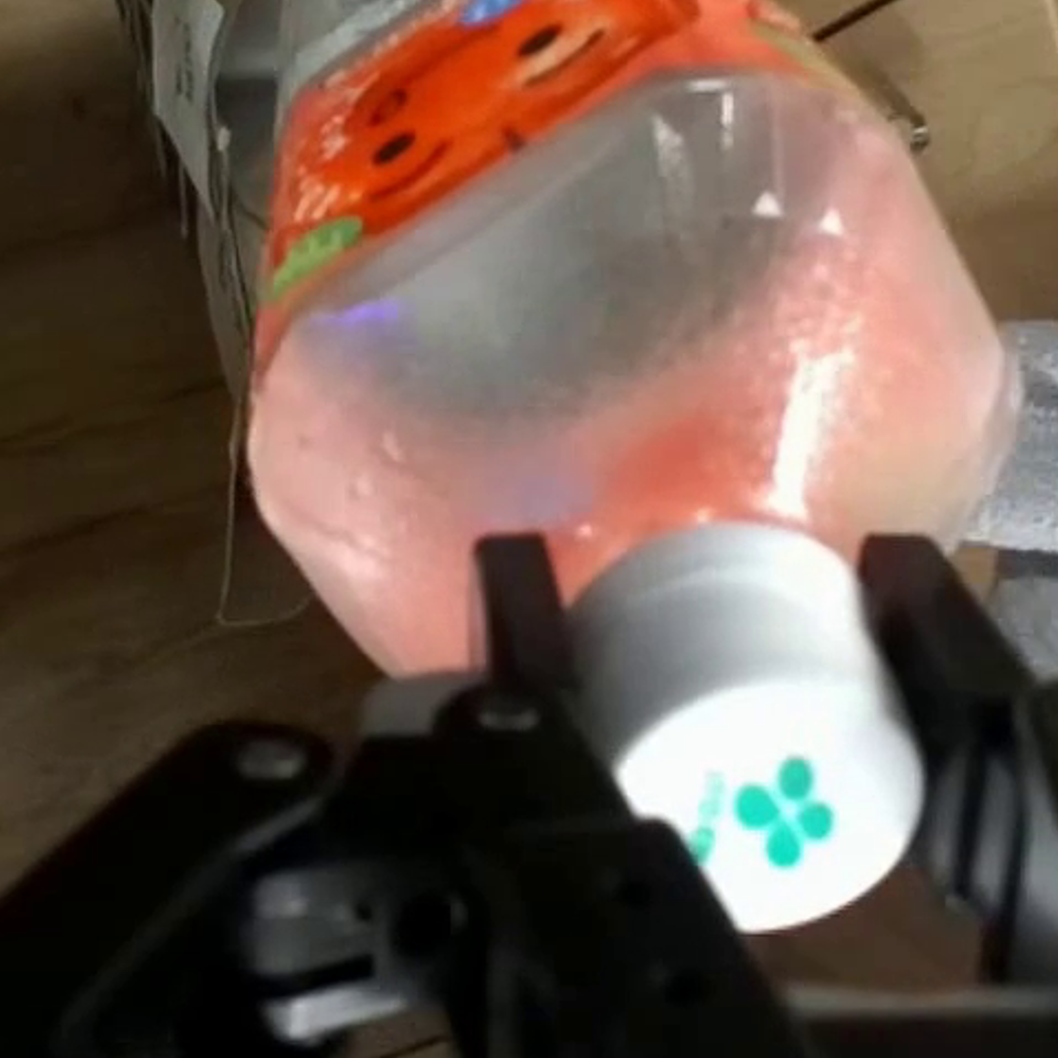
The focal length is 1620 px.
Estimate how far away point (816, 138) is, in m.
0.18
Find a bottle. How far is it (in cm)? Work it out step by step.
Location: (626, 332)
Opposite edges: (356, 638), (882, 120)
Apparent span = sqrt((882 - 356)^2 + (638 - 120)^2) = 738 px
Physical span ≈ 8.9 cm
Distance from the camera = focal length * physical span / apparent span = 1620 * 8.9 / 738 = 19.5 cm
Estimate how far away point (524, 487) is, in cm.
18.3
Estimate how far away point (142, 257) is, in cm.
107.4
